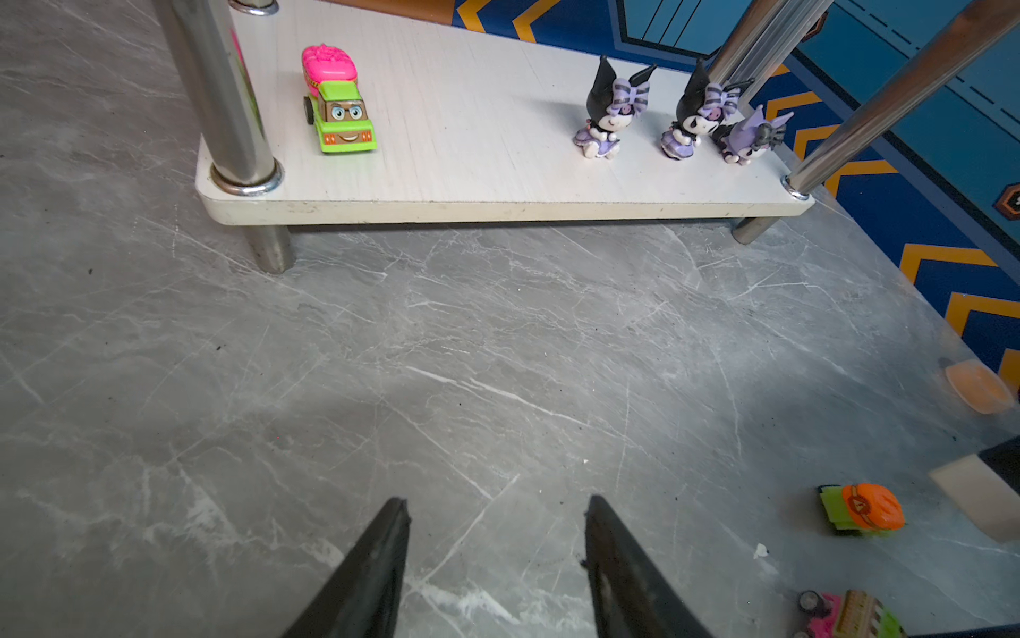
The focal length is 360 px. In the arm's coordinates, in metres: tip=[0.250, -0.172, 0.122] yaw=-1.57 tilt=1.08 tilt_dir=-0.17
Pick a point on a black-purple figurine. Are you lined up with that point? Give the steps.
Black-purple figurine: at (618, 98)
Going straight down, the gripper lands at: (433, 540)
Error right in the picture ≈ 0.081 m
Error up in the picture ≈ 0.230 m
Picture right, in the arm's axes = (cos(yaw), sin(yaw)) = (cos(-1.57), sin(-1.57)) = (0.001, -1.000)
Picture up, in the arm's axes = (-sin(yaw), cos(yaw)) = (1.000, 0.001)
Move = error right * picture right + error up * picture up = 0.081 * (0.001, -1.000) + 0.230 * (1.000, 0.001) = (0.230, -0.081) m
Goal = tip + move = (0.250, -0.172) + (0.230, -0.081) = (0.480, -0.253) m
Length of the move = sqrt(0.230^2 + (-0.081)^2) = 0.244 m
Lined up (within 0.02 m)? 0.244 >= 0.02, so no
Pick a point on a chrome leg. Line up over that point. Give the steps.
Chrome leg: at (267, 237)
Going straight down, the gripper lands at: (433, 540)
Error right in the picture ≈ -0.112 m
Error up in the picture ≈ 0.135 m
Picture right, in the arm's axes = (cos(yaw), sin(yaw)) = (cos(-1.57), sin(-1.57)) = (0.001, -1.000)
Picture up, in the arm's axes = (-sin(yaw), cos(yaw)) = (1.000, 0.001)
Move = error right * picture right + error up * picture up = -0.112 * (0.001, -1.000) + 0.135 * (1.000, 0.001) = (0.135, 0.112) m
Goal = tip + move = (0.250, -0.172) + (0.135, 0.112) = (0.385, -0.060) m
Length of the move = sqrt(0.135^2 + 0.112^2) = 0.175 m
Lined up already (within 0.02 m)? 0.175 >= 0.02, so no
